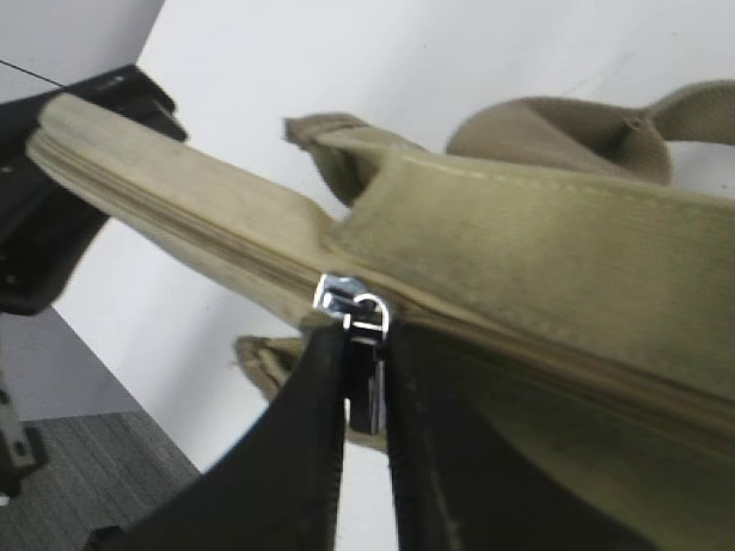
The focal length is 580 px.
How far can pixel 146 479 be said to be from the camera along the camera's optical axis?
1376 mm

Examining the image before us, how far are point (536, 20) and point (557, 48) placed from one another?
0.070 ft

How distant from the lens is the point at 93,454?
1.492 metres

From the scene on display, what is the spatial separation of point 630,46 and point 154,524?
12.45 inches

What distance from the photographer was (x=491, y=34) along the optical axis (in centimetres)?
33.9

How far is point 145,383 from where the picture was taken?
48.4cm

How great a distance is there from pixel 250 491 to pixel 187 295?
41.6 cm

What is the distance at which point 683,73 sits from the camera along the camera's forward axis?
11.22 inches

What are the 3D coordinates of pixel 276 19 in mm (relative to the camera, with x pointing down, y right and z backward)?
(-193, -68, -439)

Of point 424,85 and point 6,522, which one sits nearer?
point 424,85

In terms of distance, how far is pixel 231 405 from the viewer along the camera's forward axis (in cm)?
42.8

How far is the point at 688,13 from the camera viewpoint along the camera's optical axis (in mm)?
283

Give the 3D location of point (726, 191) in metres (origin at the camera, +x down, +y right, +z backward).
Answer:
(-0.039, 0.168, -0.273)

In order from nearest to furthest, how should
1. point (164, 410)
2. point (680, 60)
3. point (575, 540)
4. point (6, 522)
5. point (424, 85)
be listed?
point (575, 540) < point (680, 60) < point (424, 85) < point (164, 410) < point (6, 522)

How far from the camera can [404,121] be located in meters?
0.371

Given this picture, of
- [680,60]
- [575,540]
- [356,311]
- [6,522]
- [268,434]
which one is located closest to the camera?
[575,540]

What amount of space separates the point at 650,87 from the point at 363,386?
257 mm

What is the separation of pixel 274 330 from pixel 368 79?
0.184m

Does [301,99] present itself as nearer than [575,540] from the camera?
No

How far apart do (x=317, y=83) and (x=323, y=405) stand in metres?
0.359

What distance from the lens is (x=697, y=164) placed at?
0.916 ft

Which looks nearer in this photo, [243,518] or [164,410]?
[243,518]

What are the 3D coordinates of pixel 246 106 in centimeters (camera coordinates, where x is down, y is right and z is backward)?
(-13.1, -9.3, -45.2)
